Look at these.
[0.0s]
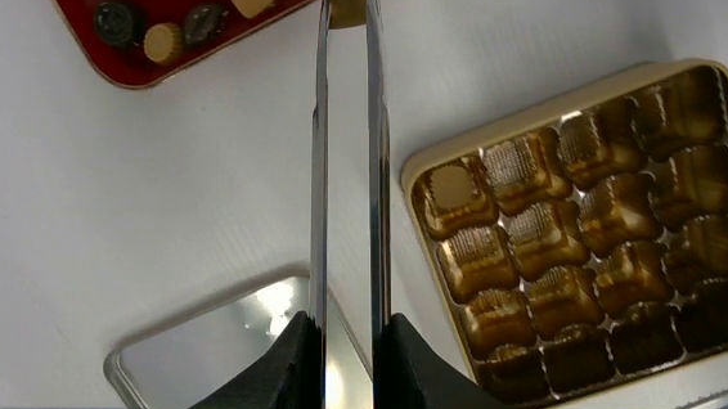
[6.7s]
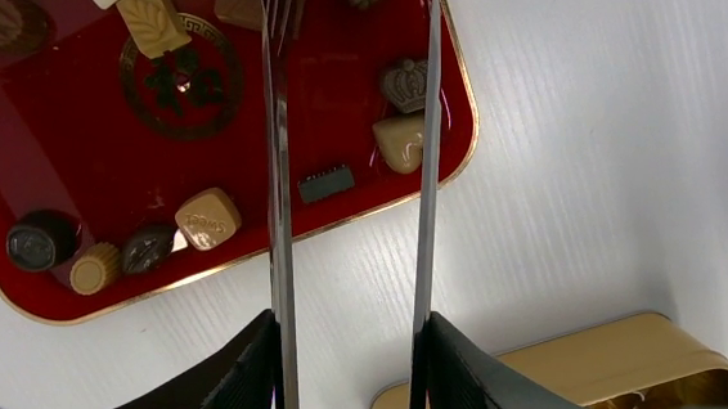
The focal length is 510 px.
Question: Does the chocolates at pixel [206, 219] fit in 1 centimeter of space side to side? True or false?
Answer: False.

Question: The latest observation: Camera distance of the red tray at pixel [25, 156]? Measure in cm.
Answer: 23.7

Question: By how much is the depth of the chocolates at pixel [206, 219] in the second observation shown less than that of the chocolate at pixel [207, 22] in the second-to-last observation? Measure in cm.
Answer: 5.4

